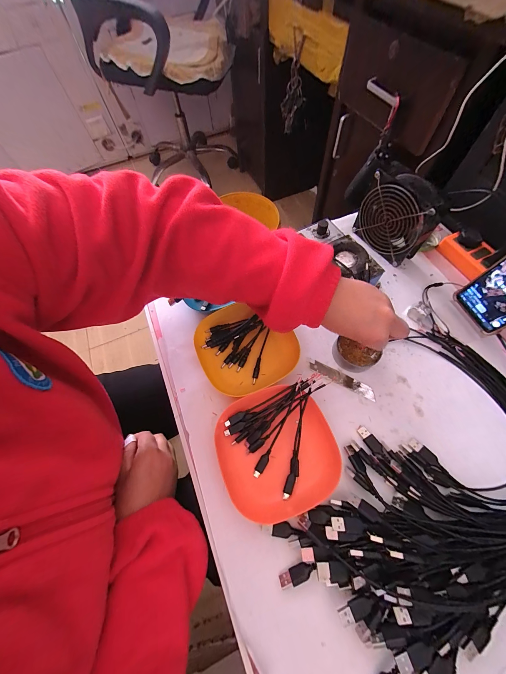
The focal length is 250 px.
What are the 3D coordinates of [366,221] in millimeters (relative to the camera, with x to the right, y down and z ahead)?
(209, -211, 450)

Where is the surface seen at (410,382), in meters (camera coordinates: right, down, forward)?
(0.228, 0.066, 0.357)

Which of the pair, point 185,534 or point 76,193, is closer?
point 76,193

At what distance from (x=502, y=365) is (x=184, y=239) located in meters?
0.457

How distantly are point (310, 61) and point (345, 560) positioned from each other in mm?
1076

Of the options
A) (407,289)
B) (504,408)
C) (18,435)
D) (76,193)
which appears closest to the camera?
(18,435)

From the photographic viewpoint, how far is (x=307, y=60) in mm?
679

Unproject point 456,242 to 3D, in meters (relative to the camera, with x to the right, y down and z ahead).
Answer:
(0.362, -0.168, 0.438)

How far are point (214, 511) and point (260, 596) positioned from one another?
9.3 cm

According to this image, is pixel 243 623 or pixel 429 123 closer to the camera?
pixel 243 623

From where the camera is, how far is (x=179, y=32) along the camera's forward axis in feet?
3.406

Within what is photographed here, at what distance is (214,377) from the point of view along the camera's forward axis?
0.365m

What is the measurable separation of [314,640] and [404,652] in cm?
8.2

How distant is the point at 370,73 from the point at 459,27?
0.622ft

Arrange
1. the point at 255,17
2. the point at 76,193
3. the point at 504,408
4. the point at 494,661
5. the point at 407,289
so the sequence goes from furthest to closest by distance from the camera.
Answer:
the point at 255,17 > the point at 407,289 > the point at 504,408 > the point at 494,661 > the point at 76,193

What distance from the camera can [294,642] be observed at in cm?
24.8

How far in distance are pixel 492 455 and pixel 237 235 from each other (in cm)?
40.9

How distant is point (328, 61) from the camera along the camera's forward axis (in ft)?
1.993

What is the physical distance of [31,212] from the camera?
0.601ft

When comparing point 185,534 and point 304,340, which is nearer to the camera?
point 185,534

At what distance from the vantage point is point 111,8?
79.0 cm

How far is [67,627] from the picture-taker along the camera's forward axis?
0.572 feet

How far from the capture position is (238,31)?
3.003ft
